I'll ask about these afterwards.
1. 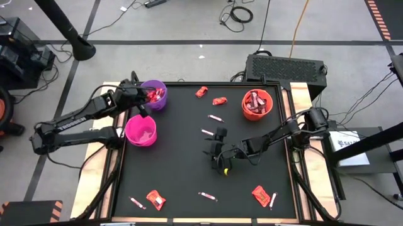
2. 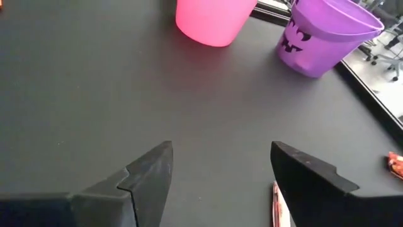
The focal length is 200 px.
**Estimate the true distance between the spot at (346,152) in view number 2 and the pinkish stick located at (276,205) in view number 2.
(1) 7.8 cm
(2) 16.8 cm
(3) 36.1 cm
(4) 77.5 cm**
2

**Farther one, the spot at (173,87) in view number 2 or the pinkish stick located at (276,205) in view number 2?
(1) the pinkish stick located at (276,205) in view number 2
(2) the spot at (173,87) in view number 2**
2

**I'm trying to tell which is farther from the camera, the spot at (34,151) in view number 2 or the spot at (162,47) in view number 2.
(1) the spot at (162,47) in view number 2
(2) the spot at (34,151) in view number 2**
1

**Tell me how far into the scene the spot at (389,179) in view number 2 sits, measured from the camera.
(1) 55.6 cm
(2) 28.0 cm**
2

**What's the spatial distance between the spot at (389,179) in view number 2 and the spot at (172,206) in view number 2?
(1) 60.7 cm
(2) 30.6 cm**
2

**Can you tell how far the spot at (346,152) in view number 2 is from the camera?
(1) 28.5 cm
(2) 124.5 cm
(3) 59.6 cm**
1

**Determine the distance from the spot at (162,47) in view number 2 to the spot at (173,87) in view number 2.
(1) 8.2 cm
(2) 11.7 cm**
1

